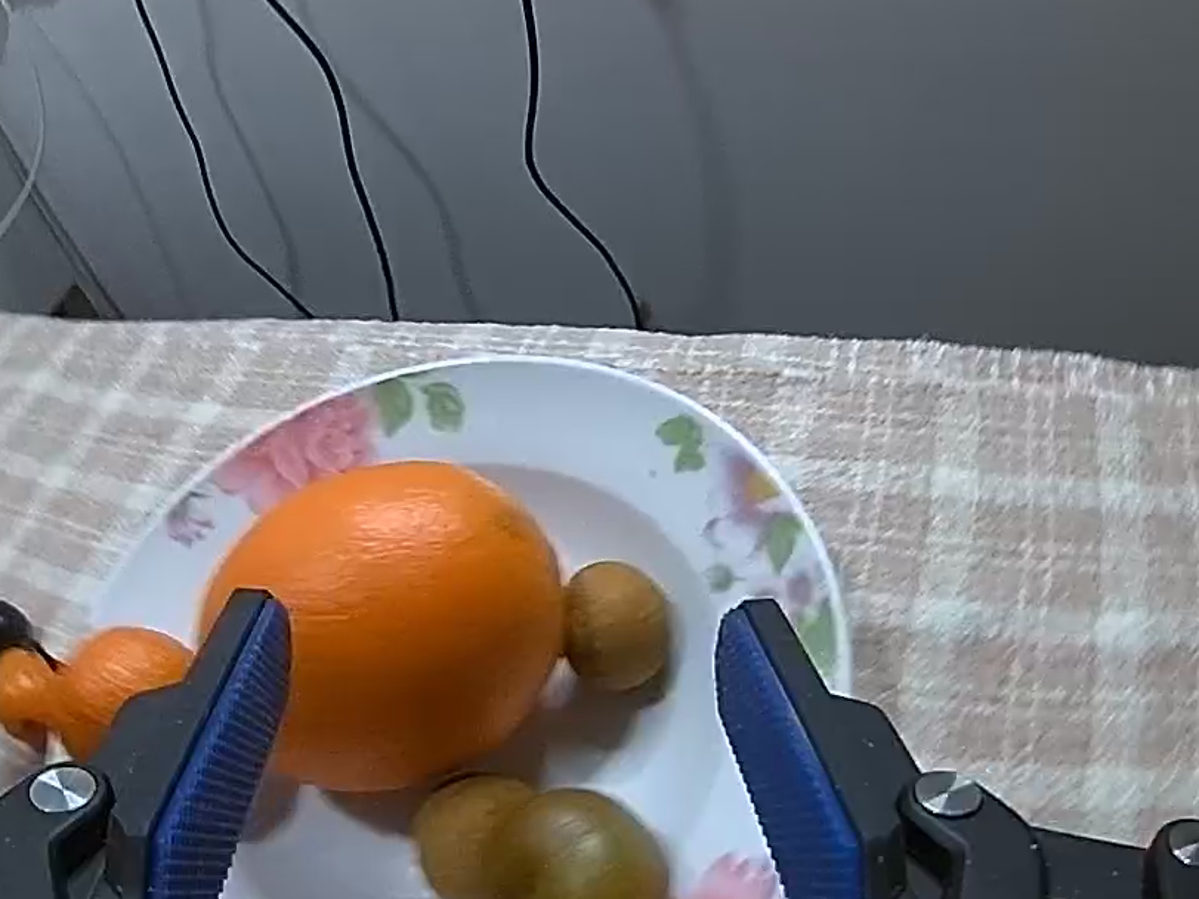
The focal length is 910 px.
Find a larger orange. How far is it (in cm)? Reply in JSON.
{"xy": [419, 586], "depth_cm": 15.6}
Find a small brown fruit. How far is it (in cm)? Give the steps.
Pixel: (617, 612)
Edge pixels: (614, 562), (620, 690)
Apparent size = sqrt((620 - 614)^2 + (690 - 562)^2) = 128 px
Actual size ≈ 2.7 cm
Distance = focal length * actual size / apparent size = 910 * 2.7 / 128 = 19.2 cm
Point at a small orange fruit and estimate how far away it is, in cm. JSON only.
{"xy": [116, 666], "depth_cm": 17.4}
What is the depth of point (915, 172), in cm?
38.2
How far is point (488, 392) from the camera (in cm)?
23.4
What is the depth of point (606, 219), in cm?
47.2
